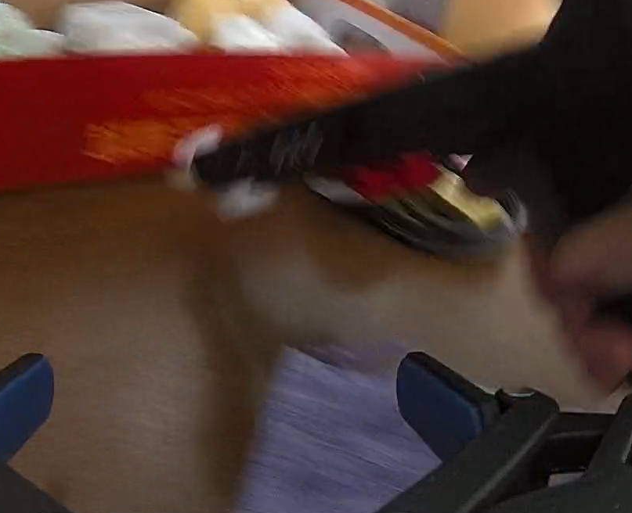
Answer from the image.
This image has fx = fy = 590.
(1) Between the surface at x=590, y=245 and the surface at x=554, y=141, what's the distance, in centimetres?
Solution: Straight line: 2.8 centimetres.
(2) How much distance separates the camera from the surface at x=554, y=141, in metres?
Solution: 0.143 metres, roughly.
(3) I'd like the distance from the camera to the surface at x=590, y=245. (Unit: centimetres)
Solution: That's 13.9 centimetres.
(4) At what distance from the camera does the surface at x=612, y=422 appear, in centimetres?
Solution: Roughly 8.9 centimetres from the viewpoint.
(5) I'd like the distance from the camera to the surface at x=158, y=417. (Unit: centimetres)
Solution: Its depth is about 18.0 centimetres.
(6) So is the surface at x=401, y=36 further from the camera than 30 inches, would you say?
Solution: no
